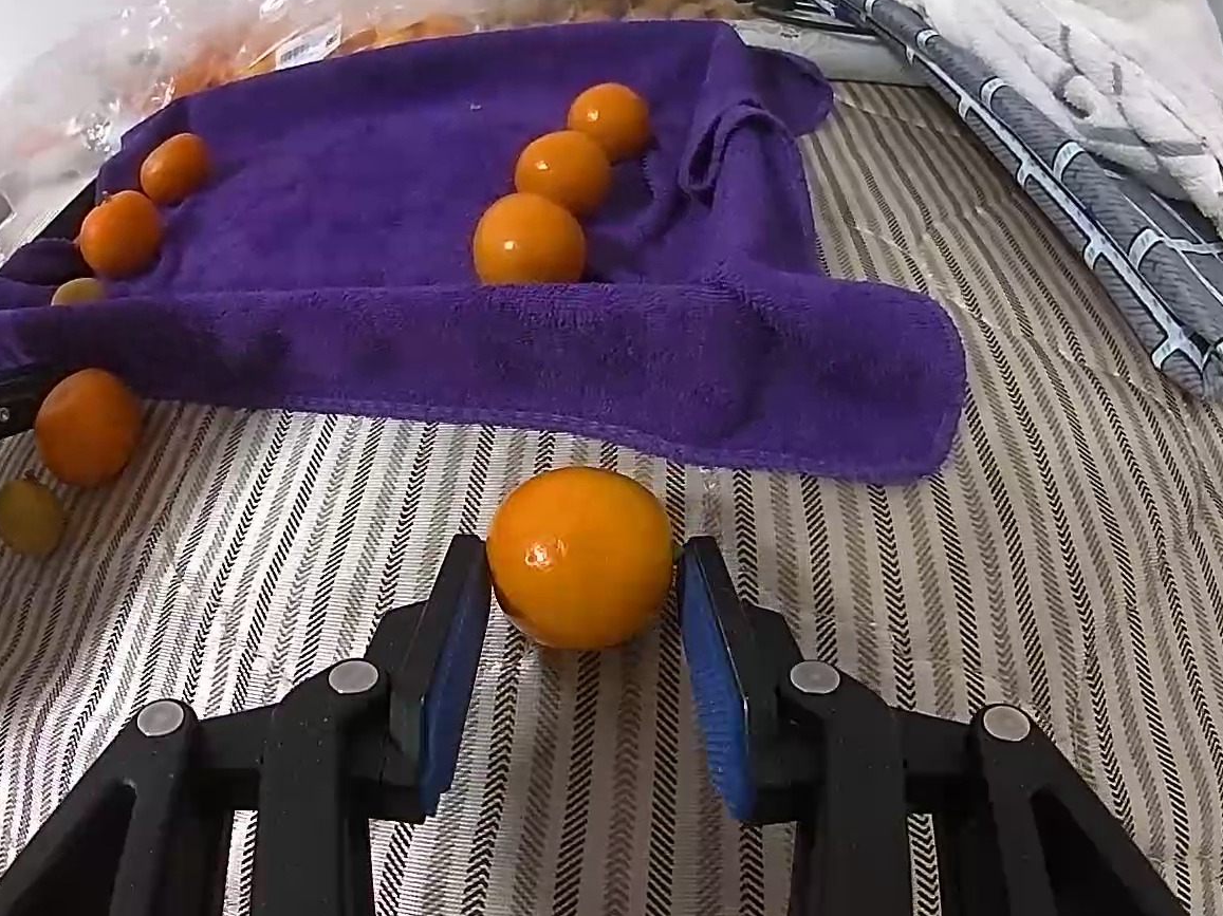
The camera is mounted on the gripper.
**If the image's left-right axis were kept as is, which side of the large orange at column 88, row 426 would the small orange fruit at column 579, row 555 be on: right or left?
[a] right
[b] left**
a

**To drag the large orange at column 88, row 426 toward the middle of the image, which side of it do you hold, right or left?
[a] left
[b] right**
b

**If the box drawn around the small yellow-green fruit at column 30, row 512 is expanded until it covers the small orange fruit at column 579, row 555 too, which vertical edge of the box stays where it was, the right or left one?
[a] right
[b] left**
b

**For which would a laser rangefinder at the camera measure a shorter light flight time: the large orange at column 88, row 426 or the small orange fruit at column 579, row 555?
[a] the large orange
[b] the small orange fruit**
b

